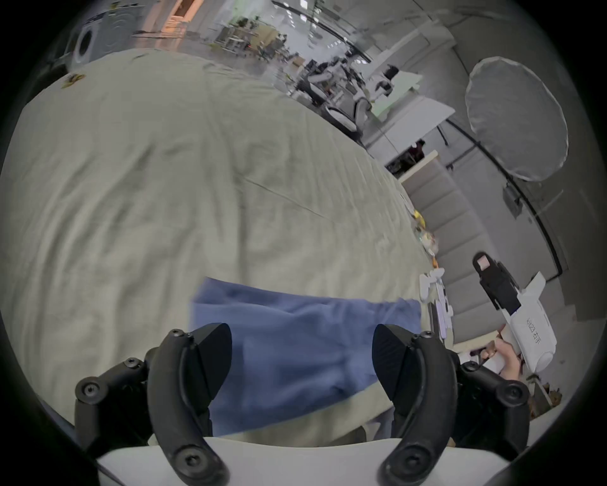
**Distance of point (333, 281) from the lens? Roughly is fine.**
About 28 centimeters.

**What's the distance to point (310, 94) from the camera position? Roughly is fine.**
About 277 centimeters.

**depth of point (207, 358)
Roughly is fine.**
About 7 centimeters.

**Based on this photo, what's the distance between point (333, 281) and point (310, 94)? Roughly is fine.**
About 392 centimeters.

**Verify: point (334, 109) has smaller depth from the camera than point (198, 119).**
No.

